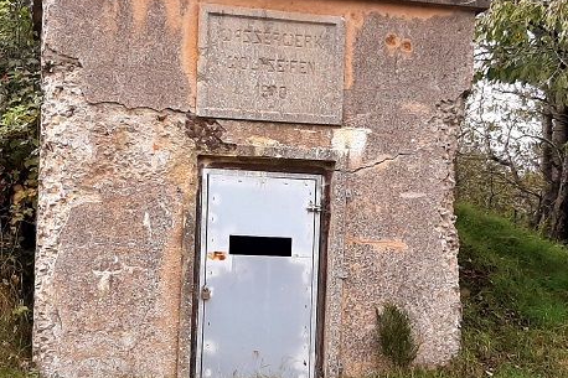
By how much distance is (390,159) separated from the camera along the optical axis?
7.32 metres

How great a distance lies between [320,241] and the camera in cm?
719

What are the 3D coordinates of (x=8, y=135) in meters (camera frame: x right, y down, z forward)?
(-2.19, -0.42, 7.51)

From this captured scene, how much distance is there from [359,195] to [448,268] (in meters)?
0.94

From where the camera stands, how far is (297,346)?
7.08 metres

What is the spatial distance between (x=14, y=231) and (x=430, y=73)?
11.7 ft

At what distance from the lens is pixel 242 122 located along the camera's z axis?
7060mm

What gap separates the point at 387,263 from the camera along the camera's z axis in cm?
728

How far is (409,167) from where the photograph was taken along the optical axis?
737cm

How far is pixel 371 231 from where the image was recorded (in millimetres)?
7252

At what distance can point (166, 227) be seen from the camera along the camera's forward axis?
691 centimetres

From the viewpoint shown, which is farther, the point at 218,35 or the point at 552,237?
the point at 552,237

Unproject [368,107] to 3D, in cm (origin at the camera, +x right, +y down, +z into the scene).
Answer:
(65, -63, 729)

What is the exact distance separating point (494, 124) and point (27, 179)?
7772 millimetres

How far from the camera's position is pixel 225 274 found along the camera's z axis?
275 inches

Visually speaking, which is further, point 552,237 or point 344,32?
point 552,237

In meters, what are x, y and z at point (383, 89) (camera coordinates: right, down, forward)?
(0.77, -0.77, 7.34)

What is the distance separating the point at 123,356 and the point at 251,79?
2.23m

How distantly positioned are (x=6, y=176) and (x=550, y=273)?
5.53m

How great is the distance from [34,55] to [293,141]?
2.74 meters

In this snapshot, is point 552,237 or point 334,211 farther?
point 552,237
